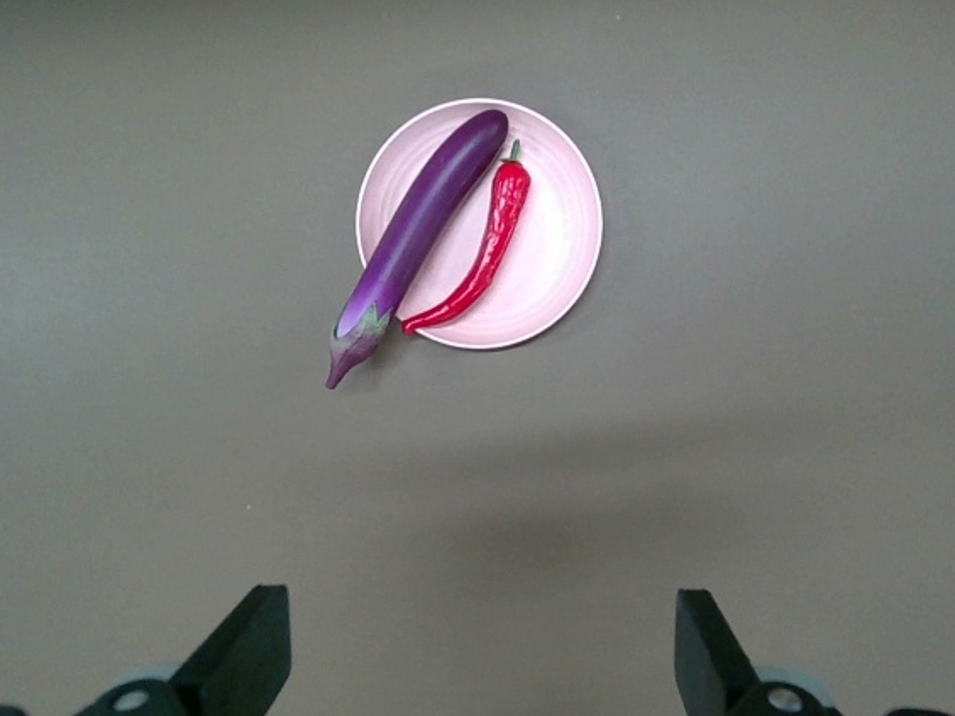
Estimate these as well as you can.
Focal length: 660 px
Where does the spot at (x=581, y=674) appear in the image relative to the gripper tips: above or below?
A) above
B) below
B)
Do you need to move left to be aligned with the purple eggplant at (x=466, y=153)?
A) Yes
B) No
A)
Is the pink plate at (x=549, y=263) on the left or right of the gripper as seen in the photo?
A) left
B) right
B)
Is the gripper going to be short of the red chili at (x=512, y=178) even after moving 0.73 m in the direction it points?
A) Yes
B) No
B)
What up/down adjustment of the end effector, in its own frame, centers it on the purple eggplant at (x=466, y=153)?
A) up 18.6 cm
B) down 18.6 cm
A)
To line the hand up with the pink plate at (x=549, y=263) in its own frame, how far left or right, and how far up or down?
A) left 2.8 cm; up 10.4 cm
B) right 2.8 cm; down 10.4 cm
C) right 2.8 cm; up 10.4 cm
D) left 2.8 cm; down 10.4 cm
C)
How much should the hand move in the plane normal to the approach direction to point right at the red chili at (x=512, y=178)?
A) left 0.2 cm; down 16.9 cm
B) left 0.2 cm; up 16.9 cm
B)
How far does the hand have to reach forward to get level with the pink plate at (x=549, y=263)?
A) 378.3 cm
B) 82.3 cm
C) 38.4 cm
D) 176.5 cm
C)
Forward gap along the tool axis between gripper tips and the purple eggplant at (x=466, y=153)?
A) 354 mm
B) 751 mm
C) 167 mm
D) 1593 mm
A)
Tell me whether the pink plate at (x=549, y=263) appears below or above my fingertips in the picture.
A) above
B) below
A)
